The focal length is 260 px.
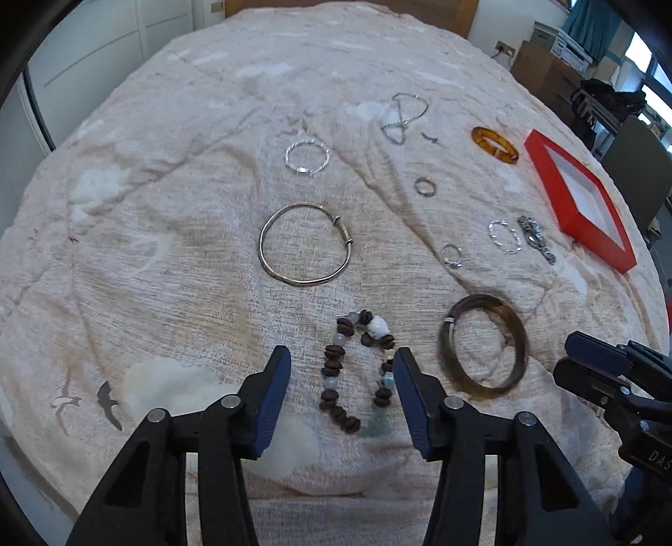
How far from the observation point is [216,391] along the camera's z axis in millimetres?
128

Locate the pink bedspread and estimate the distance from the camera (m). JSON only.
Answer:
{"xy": [168, 294], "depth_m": 0.147}

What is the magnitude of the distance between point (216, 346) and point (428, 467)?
149mm

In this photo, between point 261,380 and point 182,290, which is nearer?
point 261,380

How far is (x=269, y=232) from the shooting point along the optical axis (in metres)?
0.182

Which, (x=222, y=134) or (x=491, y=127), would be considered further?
(x=491, y=127)

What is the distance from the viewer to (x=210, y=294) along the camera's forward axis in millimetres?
153

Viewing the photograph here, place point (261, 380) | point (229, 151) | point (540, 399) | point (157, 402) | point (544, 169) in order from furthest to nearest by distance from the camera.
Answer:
point (544, 169), point (229, 151), point (540, 399), point (157, 402), point (261, 380)

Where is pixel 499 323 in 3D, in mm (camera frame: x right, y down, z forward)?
(121, 28, 171)

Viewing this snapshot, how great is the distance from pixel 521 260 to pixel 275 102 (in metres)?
0.323

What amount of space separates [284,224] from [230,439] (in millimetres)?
156

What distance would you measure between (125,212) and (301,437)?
230 millimetres

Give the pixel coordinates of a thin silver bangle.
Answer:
[305, 250]

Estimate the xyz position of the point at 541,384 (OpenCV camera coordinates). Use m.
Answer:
(0.154, 0.076, 0.145)

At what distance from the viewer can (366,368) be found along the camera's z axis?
0.150 meters

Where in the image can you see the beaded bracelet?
(357, 374)

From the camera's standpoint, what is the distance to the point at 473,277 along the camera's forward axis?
7.13 inches

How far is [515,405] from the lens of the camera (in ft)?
0.455

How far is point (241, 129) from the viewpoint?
0.212 m

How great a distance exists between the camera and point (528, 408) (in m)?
0.136
